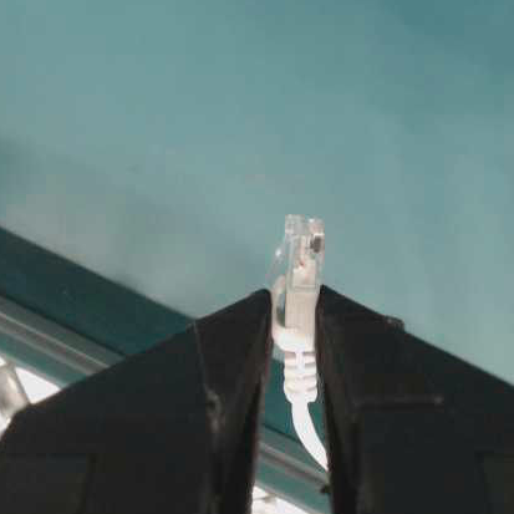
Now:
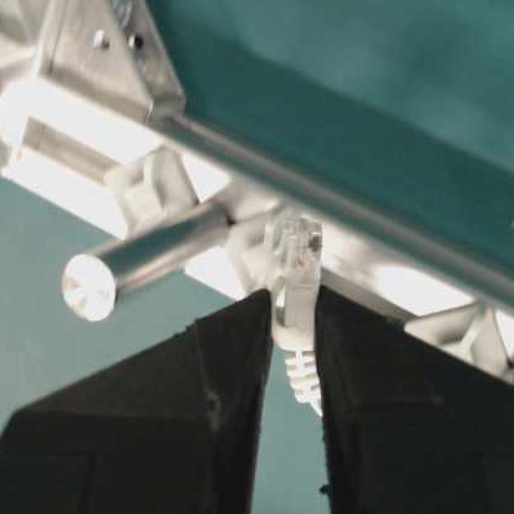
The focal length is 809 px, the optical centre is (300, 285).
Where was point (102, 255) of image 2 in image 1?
out of view
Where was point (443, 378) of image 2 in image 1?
on the gripper
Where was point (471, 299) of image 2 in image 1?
[3, 362]
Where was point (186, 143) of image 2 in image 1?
out of view
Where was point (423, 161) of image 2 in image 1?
[1, 248]
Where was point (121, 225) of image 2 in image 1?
out of view
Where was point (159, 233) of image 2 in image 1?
out of view
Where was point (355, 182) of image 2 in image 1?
out of view
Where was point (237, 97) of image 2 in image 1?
out of view
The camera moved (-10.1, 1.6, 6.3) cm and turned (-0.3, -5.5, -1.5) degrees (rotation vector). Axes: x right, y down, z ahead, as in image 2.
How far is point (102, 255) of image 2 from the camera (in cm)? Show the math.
Same point in image 1: out of view, so can't triangulate
Depth by eye ~ 14.8 cm
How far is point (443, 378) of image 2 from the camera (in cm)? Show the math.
Same point in image 1: it moves with the camera, so can't triangulate
Depth by eye ~ 9.7 cm
